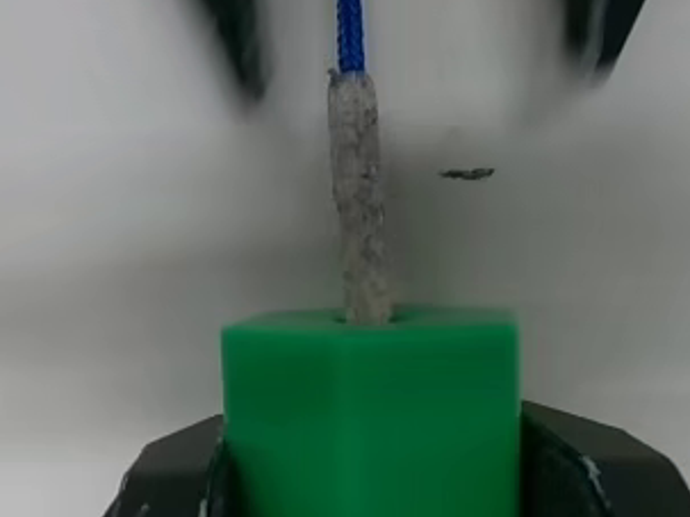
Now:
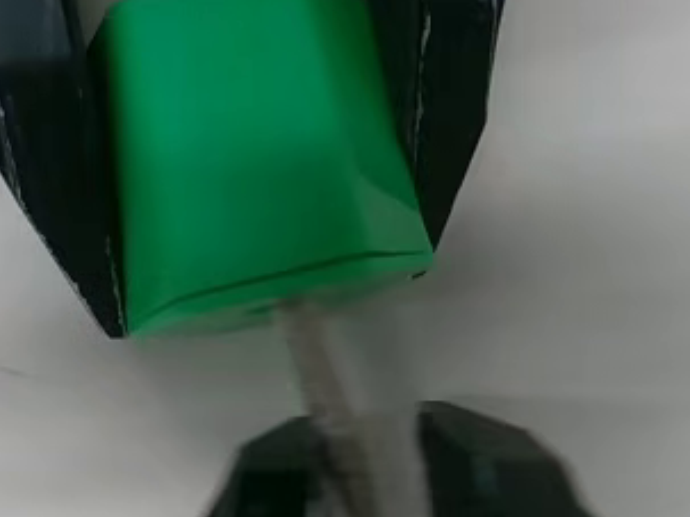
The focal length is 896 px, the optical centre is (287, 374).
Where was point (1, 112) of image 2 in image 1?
moved
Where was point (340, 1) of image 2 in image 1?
moved
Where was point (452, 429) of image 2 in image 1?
on the gripper
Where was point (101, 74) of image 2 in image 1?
moved
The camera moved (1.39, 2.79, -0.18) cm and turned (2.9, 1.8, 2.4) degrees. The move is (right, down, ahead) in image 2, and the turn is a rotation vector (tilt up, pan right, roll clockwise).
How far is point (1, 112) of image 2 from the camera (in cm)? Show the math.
Match in image 1: it moved, so can't triangulate
Depth ≈ 8.2 cm
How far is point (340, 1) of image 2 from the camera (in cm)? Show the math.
Match in image 1: it moved, so can't triangulate
Depth ≈ 8.4 cm
